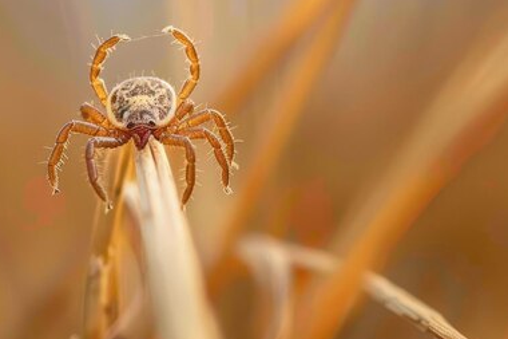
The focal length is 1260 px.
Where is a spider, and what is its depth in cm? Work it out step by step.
Pixel: (146, 119)
Opposite edges: (62, 127), (223, 117)
Apparent size = sqrt((223 - 62)^2 + (127 - 117)^2) = 161 px
True size: about 1.1 cm
Depth = focal length * true size / apparent size = 1260 * 1.1 / 161 = 8.6 cm
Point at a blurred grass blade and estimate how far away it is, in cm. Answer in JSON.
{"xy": [376, 294], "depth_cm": 6.4}
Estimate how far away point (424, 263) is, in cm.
9.1
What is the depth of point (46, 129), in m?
0.111
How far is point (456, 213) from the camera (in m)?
0.093
